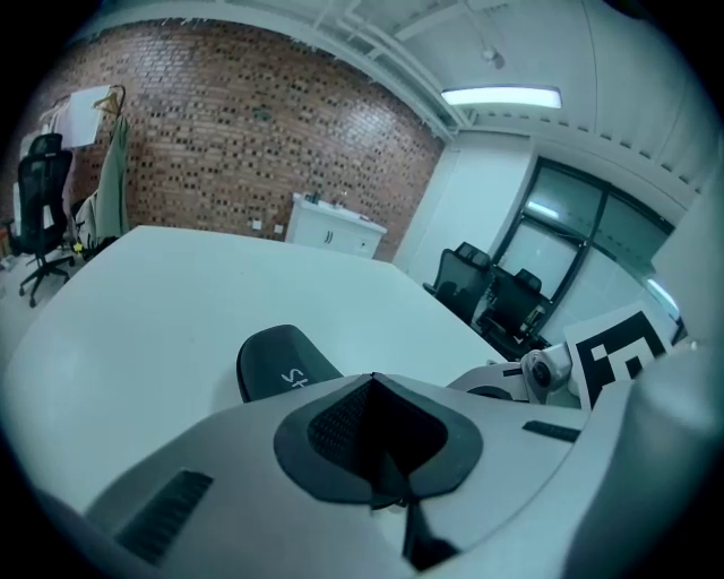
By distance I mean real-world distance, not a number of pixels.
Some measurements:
What distance separates point column 490, row 162 from point column 429, row 184? No need to be exact. Answer: I get 96 centimeters.
how far away is point column 490, row 162 from the camera in this shot
No need to be exact. Answer: 160 centimeters or so.
Point column 429, row 184 is how far from the camera? No need to be exact. Answer: I'd estimate 235 centimeters.
how far is it point column 249, row 268 to point column 215, row 335
No need to be exact. Answer: I'd say 16 centimeters.
